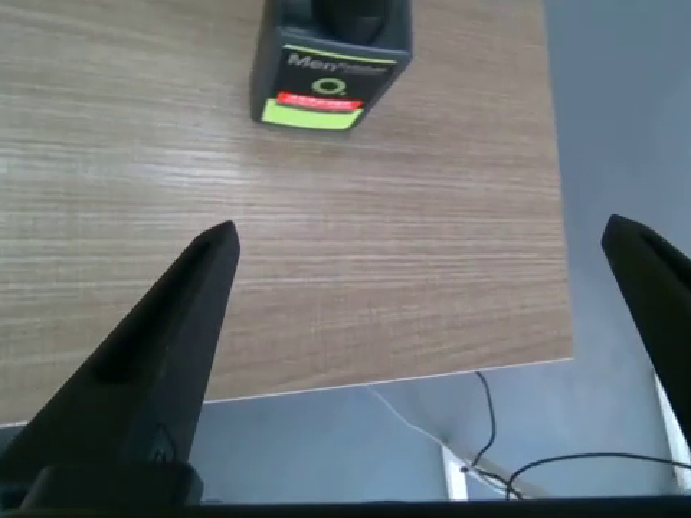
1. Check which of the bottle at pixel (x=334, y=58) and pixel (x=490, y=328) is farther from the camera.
pixel (x=490, y=328)
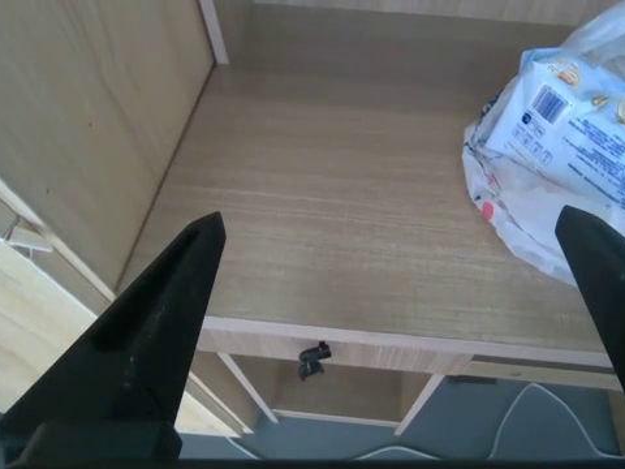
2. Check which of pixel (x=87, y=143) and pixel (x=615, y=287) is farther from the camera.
pixel (x=87, y=143)
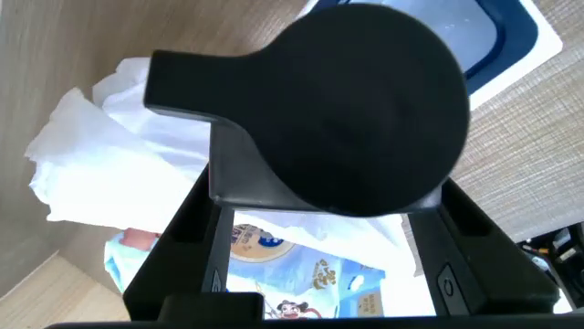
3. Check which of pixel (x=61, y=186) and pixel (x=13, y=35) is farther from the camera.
pixel (x=13, y=35)
